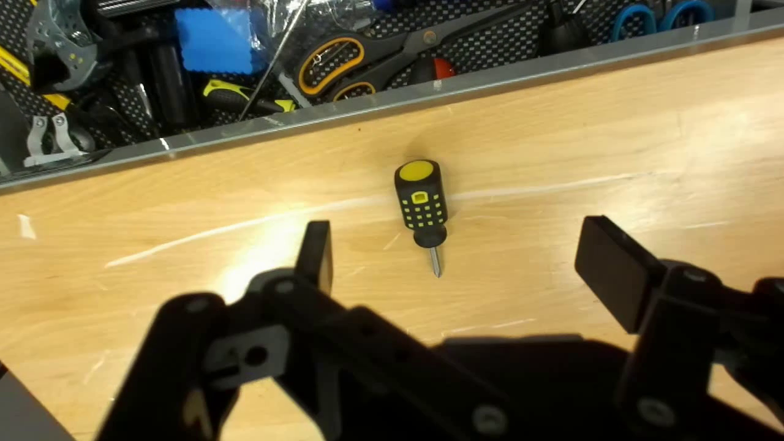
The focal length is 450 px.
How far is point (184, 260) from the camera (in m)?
0.413
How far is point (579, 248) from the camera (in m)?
0.163
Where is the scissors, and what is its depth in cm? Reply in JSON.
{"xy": [395, 49], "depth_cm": 42.3}
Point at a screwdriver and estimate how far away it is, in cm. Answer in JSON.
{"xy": [418, 175], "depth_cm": 33.0}
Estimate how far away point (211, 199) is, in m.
0.383
